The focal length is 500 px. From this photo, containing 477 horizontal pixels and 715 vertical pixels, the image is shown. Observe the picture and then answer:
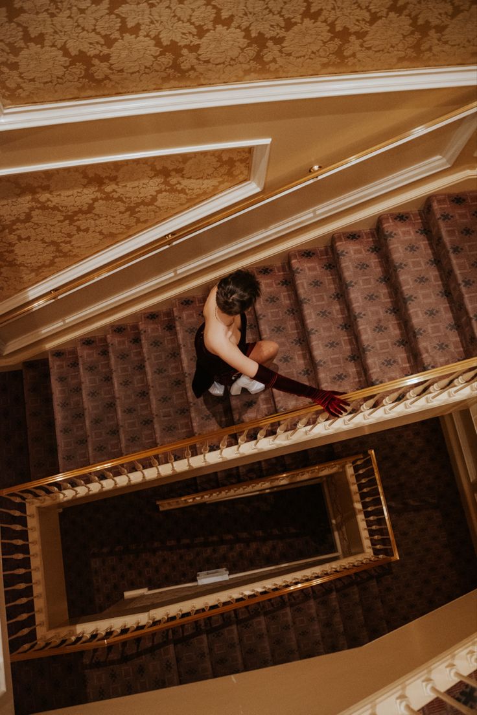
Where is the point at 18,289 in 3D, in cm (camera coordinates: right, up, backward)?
(-173, 54, -390)

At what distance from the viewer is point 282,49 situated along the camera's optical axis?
241 centimetres

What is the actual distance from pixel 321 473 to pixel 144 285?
3.35 m

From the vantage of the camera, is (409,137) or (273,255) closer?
(409,137)

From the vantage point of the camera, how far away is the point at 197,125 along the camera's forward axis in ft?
9.00

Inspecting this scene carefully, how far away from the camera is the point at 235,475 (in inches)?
245

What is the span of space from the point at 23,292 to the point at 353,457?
4.13 m

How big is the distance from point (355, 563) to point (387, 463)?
1.49m

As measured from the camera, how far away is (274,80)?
2584 mm

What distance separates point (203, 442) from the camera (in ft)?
13.5

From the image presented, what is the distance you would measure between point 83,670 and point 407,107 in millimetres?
6028

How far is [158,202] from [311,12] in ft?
5.01

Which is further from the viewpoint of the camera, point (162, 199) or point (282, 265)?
point (282, 265)

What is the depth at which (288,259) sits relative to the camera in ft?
14.7

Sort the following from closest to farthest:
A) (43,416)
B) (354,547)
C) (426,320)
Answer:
(426,320) → (43,416) → (354,547)

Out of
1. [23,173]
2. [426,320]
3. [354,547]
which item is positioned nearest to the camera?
[23,173]

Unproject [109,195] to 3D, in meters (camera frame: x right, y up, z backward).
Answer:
(-0.84, 1.05, -3.21)

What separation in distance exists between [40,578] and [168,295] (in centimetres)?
287

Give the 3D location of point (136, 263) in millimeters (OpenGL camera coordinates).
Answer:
(-798, 737, -3881)

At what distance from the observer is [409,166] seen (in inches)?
144

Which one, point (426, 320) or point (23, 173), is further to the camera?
point (426, 320)

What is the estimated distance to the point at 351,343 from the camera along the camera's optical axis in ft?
14.0

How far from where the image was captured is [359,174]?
3531mm
